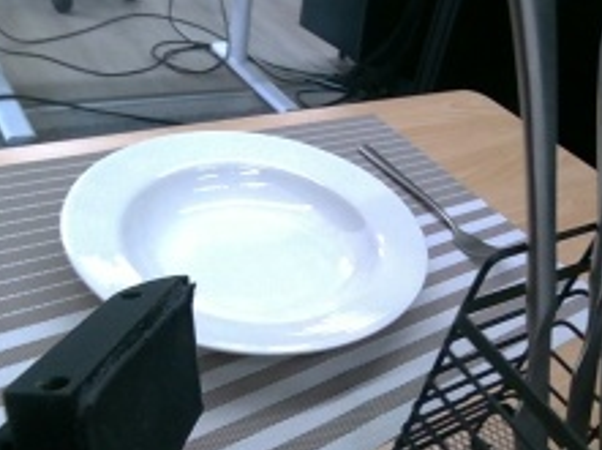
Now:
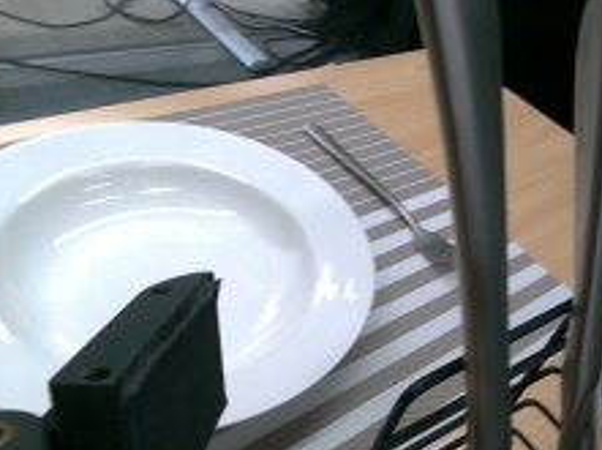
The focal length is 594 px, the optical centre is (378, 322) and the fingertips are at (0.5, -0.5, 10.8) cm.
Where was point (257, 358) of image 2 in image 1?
[333, 312]
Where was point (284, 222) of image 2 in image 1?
[349, 213]
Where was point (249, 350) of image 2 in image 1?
[324, 308]
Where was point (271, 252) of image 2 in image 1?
[337, 237]
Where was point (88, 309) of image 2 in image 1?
[194, 272]
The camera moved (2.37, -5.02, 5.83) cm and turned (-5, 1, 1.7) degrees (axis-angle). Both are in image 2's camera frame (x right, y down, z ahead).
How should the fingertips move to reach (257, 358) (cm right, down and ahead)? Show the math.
Match in image 1: (333, 312)
Lens distortion: small
Without the rotation = (333, 312) rotated by (5, -1, -1.7) degrees = (321, 261)
Shift in y = 261 − 358 = -97 px
Pixels from centre = 261 − 322 = -61 px
Depth = (focal length × move down − pixels from centre × move ahead) / shift = (594 × (-5.02) − (-61) × 5.83) / (-97) = (-2981.88 − (-355.63)) / (-97) = -2626.25 / (-97) = 27.1 cm
Right of the camera = (x − centre x) × depth / focal length = (257 − 378) × 27.1 / 594 = -5.5 cm
Down from the camera = (y − centre y) × depth / focal length = (358 − 322) × 27.1 / 594 = 1.6 cm
Offset = (right, down, depth) − fingertips = (-5.5, 1.6, 27.1) − (0.5, -0.5, 10.8) = (-6.0, 2.1, 16.3) cm
Between the fingers? no
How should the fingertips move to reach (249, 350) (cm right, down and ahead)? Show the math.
Match in image 1: (324, 308)
Lens distortion: small
Without the rotation = (324, 308) rotated by (5, -1, -1.7) degrees = (312, 258)
Shift in y = 258 − 350 = -92 px
Pixels from centre = 258 − 322 = -64 px
Depth = (focal length × move down − pixels from centre × move ahead) / shift = (594 × (-5.02) − (-64) × 5.83) / (-92) = (-2981.88 − (-373.12)) / (-92) = -2608.76 / (-92) = 28.4 cm
Right of the camera = (x − centre x) × depth / focal length = (249 − 378) × 28.4 / 594 = -6.2 cm
Down from the camera = (y − centre y) × depth / focal length = (350 − 322) × 28.4 / 594 = 1.3 cm
Offset = (right, down, depth) − fingertips = (-6.2, 1.3, 28.4) − (0.5, -0.5, 10.8) = (-6.7, 1.8, 17.6) cm
Between the fingers? no
